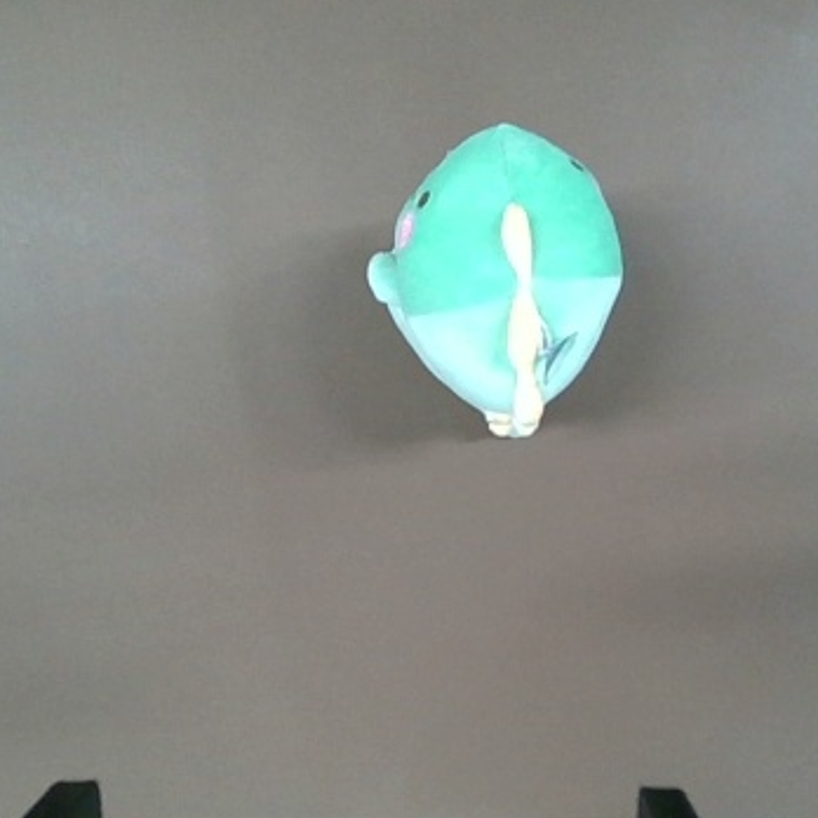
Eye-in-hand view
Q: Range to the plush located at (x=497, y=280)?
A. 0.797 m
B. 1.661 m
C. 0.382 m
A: C
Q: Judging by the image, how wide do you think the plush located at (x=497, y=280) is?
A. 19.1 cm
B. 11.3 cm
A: B
